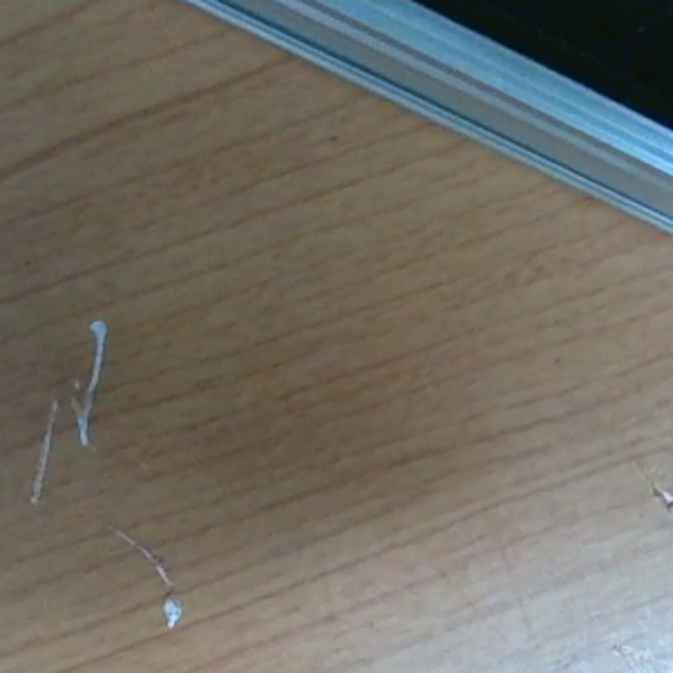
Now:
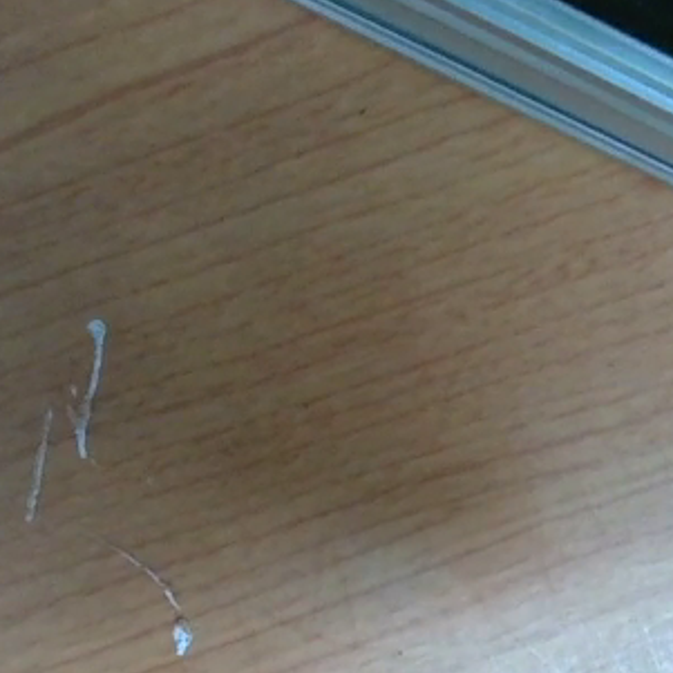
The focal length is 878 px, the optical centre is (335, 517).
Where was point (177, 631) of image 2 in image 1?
[168, 605]
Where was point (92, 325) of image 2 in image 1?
[94, 325]
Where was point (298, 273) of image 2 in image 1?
[278, 280]
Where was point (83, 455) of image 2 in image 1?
[85, 442]
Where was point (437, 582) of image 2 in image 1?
[404, 558]
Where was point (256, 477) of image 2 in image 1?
[240, 462]
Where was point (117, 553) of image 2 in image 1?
[114, 532]
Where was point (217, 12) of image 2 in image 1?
[208, 53]
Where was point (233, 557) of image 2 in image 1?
[220, 536]
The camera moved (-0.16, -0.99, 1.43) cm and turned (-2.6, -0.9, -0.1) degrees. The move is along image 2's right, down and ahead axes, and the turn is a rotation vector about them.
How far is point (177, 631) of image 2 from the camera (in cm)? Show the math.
Match in image 1: (168, 605)
Lens distortion: small
With the camera's turn undone = (168, 605) rotated by (2.6, 0.9, 0.1) degrees = (183, 564)
Shift in y = 564 - 631 = -67 px
Pixels from centre = 564 - 517 = 47 px
Depth = (focal length * move down - pixels from centre * move ahead) / shift = (878 * (-0.99) - 47 * 1.43) / (-67) = (-869.22 - 67.21) / (-67) = -936.43 / (-67) = 14.0 cm
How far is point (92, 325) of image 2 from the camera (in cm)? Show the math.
Match in image 1: (94, 325)
Lens distortion: small
With the camera's turn undone = (94, 325) rotated by (2.6, 0.9, 0.1) degrees = (107, 283)
Shift in y = 283 - 325 = -42 px
Pixels from centre = 283 - 517 = -234 px
Depth = (focal length * move down - pixels from centre * move ahead) / shift = (878 * (-0.99) - (-234) * 1.43) / (-42) = (-869.22 - (-334.62)) / (-42) = -534.6 / (-42) = 12.7 cm
